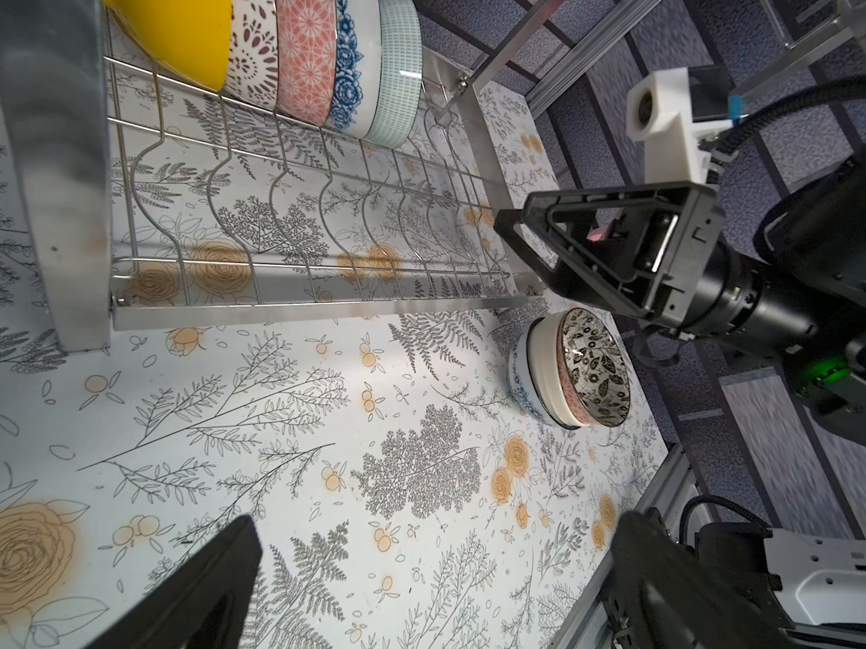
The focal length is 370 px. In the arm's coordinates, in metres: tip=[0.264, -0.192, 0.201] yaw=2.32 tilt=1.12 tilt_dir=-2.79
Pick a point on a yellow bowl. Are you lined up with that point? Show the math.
Yellow bowl: at (183, 33)
Where the gripper would land if it went straight down: (243, 535)
Error right in the image ≈ -0.110 m
Error up in the image ≈ 0.232 m
Image right, in the arm's axes = (cos(yaw), sin(yaw)) = (cos(2.32), sin(2.32)) = (-0.681, 0.732)
Image up, in the arm's axes = (-sin(yaw), cos(yaw)) = (-0.732, -0.681)
Move = error right · image right + error up · image up = -0.110 · (-0.681, 0.732) + 0.232 · (-0.732, -0.681) = (-0.095, -0.239) m
New position = tip + move = (0.264, -0.192) + (-0.095, -0.239) = (0.169, -0.431) m
Distance to move = √((-0.095)² + (-0.239)²) = 0.257 m
Lined up (within 0.02 m)? 0.257 ≥ 0.02, so no
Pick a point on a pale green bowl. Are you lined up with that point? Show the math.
Pale green bowl: at (398, 73)
Where the gripper would land if it went straight down: (243, 535)
Error right in the image ≈ 0.011 m
Error up in the image ≈ 0.290 m
Image right, in the arm's axes = (cos(yaw), sin(yaw)) = (cos(2.32), sin(2.32)) = (-0.681, 0.732)
Image up, in the arm's axes = (-sin(yaw), cos(yaw)) = (-0.732, -0.681)
Move = error right · image right + error up · image up = 0.011 · (-0.681, 0.732) + 0.290 · (-0.732, -0.681) = (-0.220, -0.189) m
New position = tip + move = (0.264, -0.192) + (-0.220, -0.189) = (0.044, -0.381) m
Distance to move = √((-0.220)² + (-0.189)²) = 0.290 m
Lined up (within 0.02 m)? 0.290 ≥ 0.02, so no
